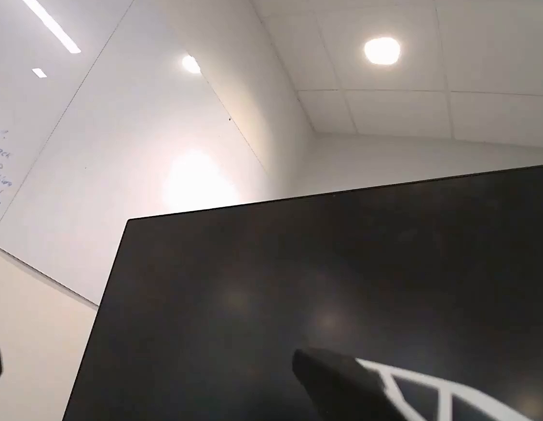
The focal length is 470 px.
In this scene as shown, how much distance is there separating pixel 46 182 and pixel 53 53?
475 mm

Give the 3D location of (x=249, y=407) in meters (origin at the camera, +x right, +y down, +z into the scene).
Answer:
(-0.011, 0.145, 0.342)

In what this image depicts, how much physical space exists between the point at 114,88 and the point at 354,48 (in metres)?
1.517

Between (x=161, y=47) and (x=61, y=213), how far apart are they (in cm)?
90.4

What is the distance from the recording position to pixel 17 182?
1.504 meters

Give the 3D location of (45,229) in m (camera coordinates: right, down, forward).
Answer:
(-0.826, 0.066, 1.629)

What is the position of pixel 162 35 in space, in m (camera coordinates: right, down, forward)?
(-0.461, -0.798, 2.075)

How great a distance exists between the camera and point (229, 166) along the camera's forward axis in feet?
8.730

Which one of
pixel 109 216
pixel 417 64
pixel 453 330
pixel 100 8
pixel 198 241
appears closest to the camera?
pixel 453 330

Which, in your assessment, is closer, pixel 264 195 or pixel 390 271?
pixel 390 271

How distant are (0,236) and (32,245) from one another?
145 mm

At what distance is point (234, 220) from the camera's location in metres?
0.448

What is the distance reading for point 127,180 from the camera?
198.4 cm

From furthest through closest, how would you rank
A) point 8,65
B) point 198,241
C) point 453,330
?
point 8,65, point 198,241, point 453,330

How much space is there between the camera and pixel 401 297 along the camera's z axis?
1.155ft

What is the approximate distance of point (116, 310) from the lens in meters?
0.440

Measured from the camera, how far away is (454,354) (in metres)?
0.318

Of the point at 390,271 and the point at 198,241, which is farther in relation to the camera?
the point at 198,241

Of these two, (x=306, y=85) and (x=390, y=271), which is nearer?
(x=390, y=271)

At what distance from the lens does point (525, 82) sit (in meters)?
2.630

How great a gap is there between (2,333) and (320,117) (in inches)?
101.25

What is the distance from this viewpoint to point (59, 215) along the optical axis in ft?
5.506

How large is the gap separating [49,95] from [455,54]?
209.2cm
